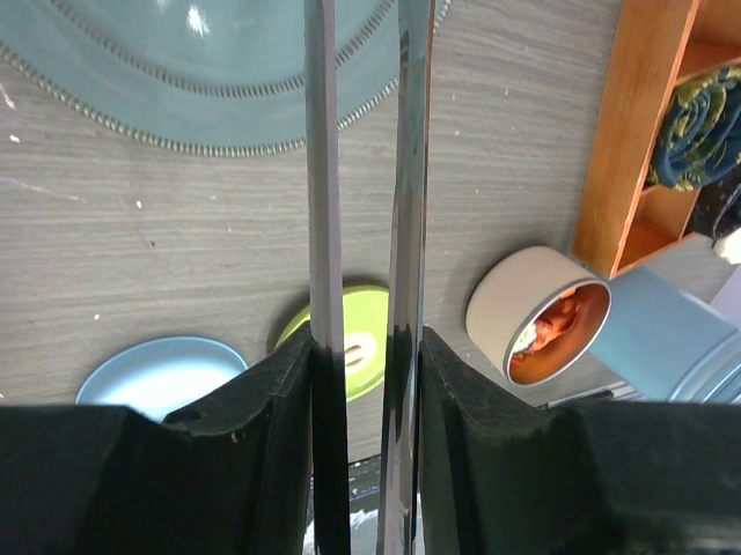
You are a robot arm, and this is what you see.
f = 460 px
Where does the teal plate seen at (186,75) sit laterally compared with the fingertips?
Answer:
The left-right offset of the teal plate seen at (186,75) with respect to the end effector is 7.9 centimetres left.
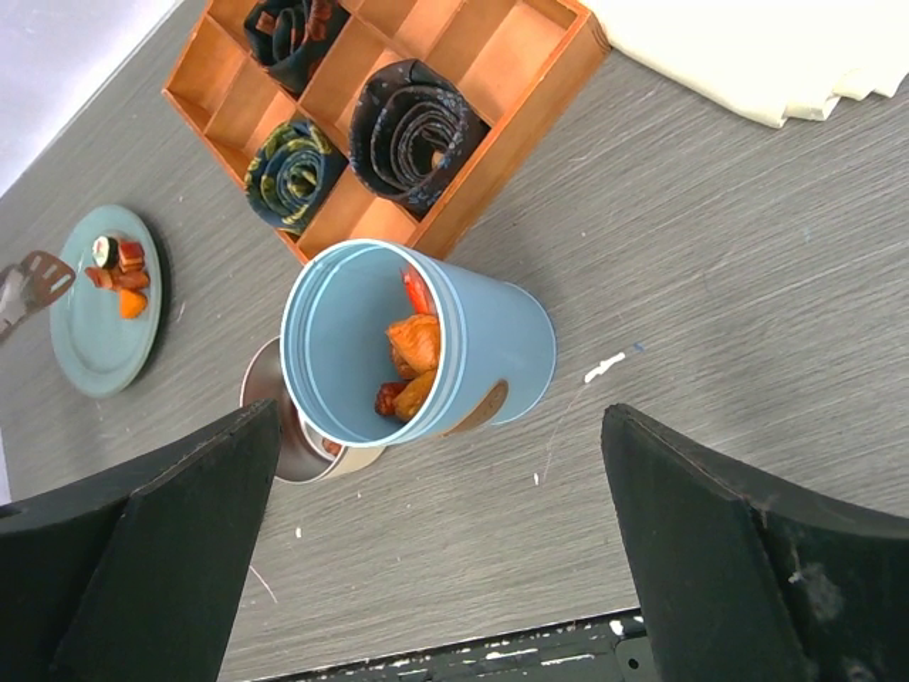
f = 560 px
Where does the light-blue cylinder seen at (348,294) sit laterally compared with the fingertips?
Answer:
The left-right offset of the light-blue cylinder seen at (348,294) with respect to the end effector is 5.5 centimetres left.
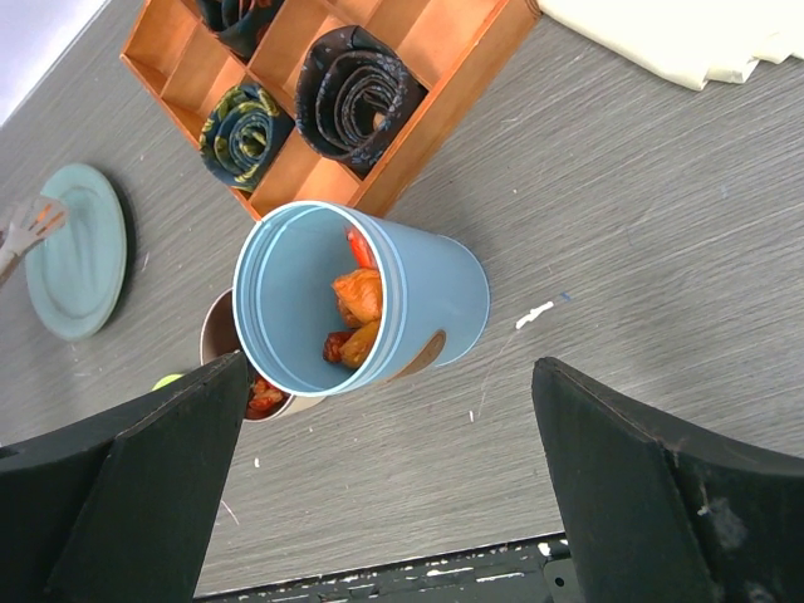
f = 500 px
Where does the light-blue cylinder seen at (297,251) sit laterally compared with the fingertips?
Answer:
The left-right offset of the light-blue cylinder seen at (297,251) with respect to the end effector is 5.9 centimetres left.
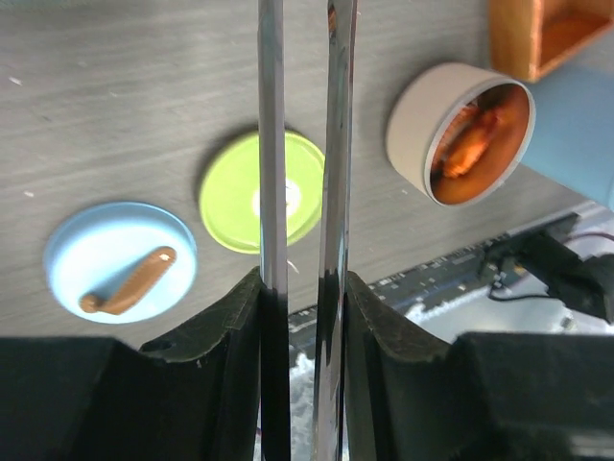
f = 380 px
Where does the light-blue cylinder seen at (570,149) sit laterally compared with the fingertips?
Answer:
The left-right offset of the light-blue cylinder seen at (570,149) with respect to the end effector is 23.7 centimetres right.
